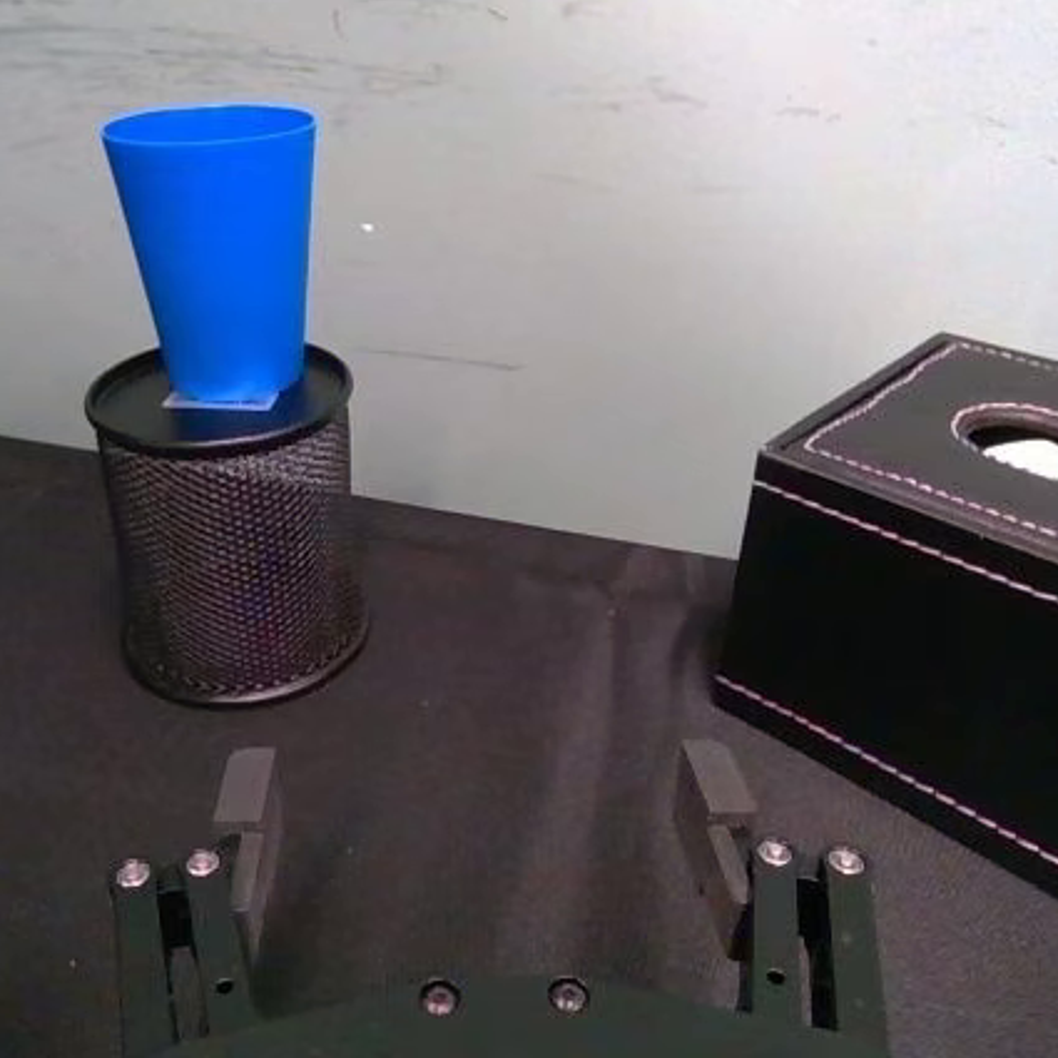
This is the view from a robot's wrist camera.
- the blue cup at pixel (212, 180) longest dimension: 0.095 m
